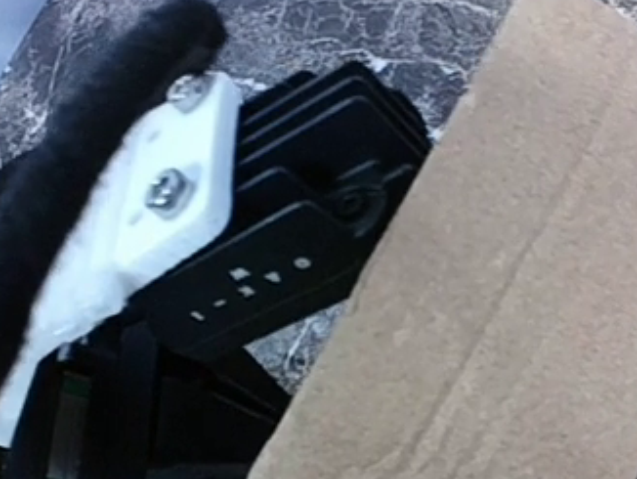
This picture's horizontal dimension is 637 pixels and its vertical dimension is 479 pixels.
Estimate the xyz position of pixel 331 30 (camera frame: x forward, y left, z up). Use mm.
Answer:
(284, -5, 91)

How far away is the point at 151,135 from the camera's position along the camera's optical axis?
0.340 ft

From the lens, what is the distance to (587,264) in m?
0.086

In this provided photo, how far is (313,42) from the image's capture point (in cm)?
28.8

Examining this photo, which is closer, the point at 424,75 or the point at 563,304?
the point at 563,304

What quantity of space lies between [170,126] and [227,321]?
0.032 metres

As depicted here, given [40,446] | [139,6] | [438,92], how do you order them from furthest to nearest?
[139,6] → [438,92] → [40,446]

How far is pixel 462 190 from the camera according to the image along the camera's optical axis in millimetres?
89

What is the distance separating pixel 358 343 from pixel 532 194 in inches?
1.22

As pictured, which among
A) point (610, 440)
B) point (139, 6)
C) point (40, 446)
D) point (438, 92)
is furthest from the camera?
point (139, 6)

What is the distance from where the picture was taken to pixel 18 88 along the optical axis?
469mm

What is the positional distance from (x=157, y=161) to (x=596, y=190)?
0.063 metres

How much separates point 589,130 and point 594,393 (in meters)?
0.037

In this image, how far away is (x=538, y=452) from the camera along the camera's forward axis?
8.6 cm

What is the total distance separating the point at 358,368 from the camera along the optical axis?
89mm

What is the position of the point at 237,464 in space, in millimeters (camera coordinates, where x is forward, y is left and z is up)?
(148, 19, -52)

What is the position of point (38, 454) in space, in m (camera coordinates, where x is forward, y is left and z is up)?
(0.114, 0.053, -0.039)

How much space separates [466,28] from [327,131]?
0.577 ft

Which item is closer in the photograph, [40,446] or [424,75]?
[40,446]

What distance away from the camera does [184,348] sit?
10.7 cm

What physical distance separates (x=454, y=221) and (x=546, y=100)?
0.85 inches

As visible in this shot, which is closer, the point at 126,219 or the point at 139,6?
the point at 126,219

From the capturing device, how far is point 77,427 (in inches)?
4.78
